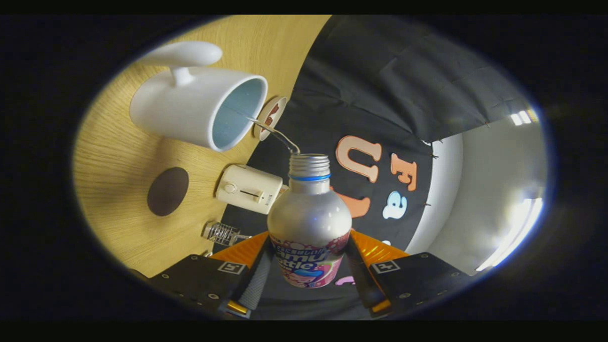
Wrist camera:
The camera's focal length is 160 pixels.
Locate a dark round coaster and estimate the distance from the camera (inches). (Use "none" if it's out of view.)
(167,191), 7 in

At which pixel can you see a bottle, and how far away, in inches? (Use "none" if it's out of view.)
(309,222), 4 in

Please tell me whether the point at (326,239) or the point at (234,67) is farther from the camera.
the point at (234,67)

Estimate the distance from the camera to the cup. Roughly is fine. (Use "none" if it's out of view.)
3 in

